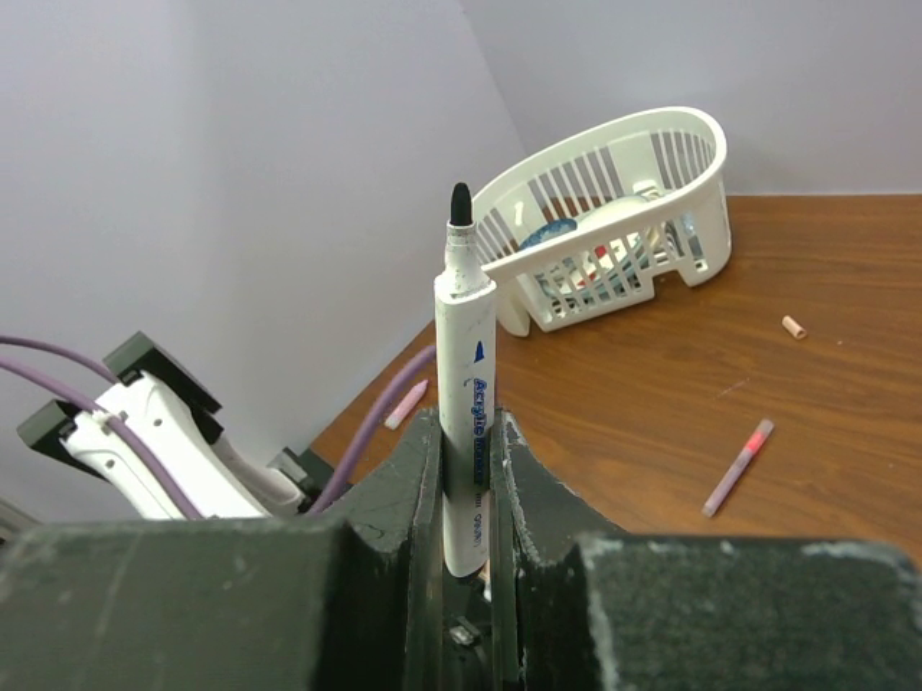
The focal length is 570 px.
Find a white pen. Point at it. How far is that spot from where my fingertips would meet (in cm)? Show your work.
Where the fingertips would meet: at (467, 422), depth ≈ 14.9 cm
White pen: at (466, 291), depth ≈ 11.2 cm
Ahead = object depth − fingertip depth = 11.2 − 14.9 = -3.7 cm
Right of the fingertips ≈ 0.0 cm
Down from the fingertips ≈ -3.0 cm
Distance = √(ahead² + right² + down²) = √((-3.7)² + 0.0² + (-3.0)²) = 4.8 cm
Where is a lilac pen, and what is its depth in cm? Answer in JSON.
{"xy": [767, 425], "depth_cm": 56.7}
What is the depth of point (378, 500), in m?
0.087
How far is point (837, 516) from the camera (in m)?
0.481
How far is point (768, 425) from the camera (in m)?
0.567
